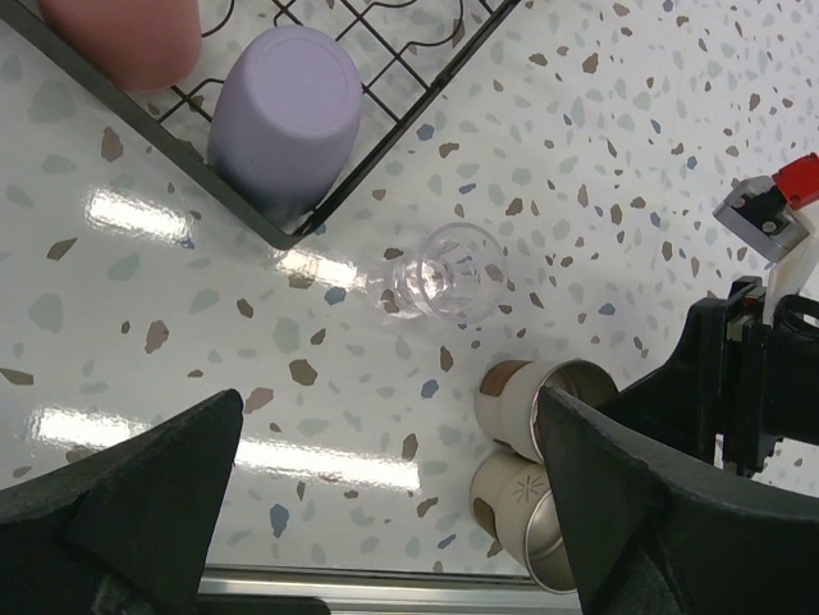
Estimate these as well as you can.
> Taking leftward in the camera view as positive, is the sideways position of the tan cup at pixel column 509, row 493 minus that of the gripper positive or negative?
Negative.
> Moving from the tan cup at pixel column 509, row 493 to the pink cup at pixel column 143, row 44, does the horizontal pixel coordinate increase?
No.
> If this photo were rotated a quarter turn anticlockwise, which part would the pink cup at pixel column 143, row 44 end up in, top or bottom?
Bottom.
